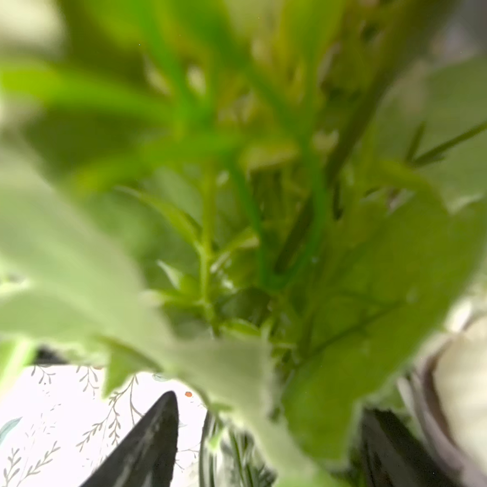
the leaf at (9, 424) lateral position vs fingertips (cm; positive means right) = -23.1
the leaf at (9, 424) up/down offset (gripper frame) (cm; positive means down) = 16.0
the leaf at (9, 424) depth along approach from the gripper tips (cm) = 9.9
